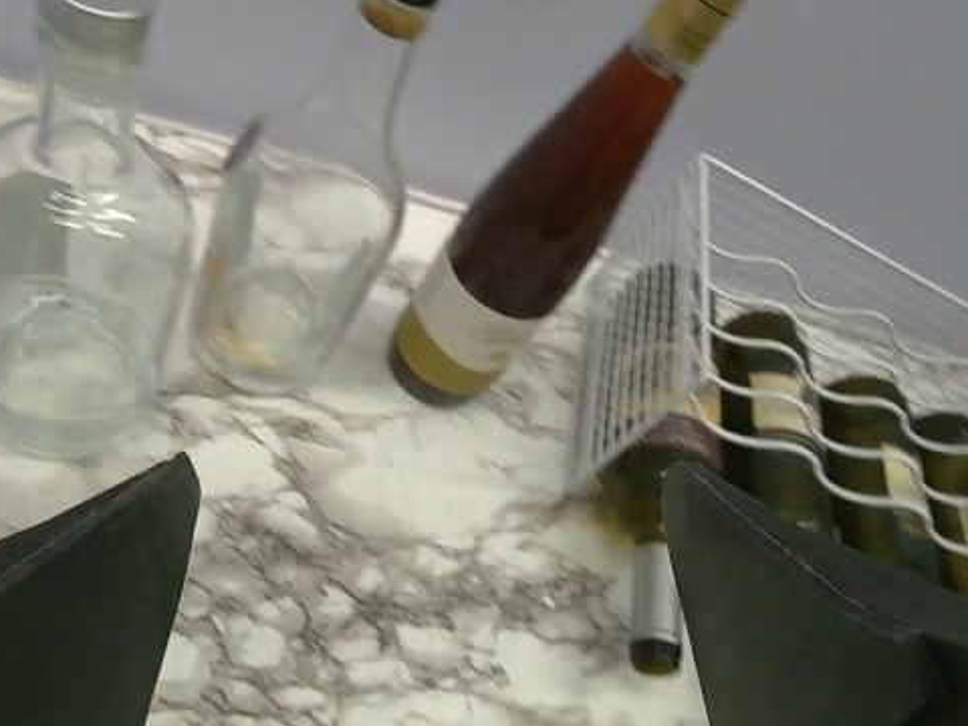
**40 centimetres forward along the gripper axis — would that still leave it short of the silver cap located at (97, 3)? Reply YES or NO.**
NO

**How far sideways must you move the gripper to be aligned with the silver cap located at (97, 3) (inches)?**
left by 4.1 inches

